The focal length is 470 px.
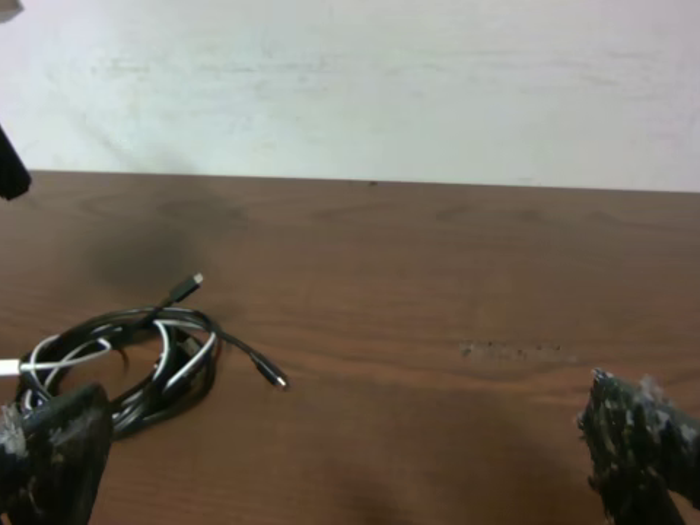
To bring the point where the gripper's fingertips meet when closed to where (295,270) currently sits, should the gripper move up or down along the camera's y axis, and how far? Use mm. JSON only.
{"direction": "up", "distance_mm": 27}

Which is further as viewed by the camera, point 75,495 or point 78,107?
point 78,107

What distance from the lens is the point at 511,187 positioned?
1.908ft

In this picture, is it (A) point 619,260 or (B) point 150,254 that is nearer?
(A) point 619,260

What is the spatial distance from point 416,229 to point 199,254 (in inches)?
8.86

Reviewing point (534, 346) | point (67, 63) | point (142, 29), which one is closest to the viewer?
point (534, 346)

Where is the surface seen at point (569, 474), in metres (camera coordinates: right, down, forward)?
(0.121, 0.117, 0.263)

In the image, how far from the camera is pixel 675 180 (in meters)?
0.551

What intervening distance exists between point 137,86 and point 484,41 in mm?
425

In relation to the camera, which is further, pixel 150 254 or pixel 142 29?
pixel 142 29

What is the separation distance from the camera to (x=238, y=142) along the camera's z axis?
613 mm

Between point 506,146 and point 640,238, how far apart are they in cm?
17.7

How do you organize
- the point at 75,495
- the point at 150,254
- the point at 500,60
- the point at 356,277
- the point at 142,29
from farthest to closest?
1. the point at 142,29
2. the point at 500,60
3. the point at 150,254
4. the point at 356,277
5. the point at 75,495

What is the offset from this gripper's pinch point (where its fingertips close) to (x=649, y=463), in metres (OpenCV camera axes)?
(0.048, -0.004, -0.022)

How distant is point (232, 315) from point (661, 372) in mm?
317

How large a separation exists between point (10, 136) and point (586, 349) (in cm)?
77.2

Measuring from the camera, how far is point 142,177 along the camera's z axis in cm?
65.3

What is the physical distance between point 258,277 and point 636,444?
381 mm

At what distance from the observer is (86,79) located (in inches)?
23.63

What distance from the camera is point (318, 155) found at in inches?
23.76

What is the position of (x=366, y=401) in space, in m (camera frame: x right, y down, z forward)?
(0.011, 0.091, 0.310)

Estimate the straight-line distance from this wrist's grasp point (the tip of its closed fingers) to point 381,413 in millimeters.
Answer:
217

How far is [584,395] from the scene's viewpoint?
30.8cm

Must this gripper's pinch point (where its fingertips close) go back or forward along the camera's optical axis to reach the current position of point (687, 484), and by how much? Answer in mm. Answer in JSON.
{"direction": "back", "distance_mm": 29}

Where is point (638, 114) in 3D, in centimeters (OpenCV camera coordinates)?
(31.5, -16.2, 52.1)

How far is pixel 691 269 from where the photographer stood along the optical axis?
0.423 m

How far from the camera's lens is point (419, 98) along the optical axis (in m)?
0.550
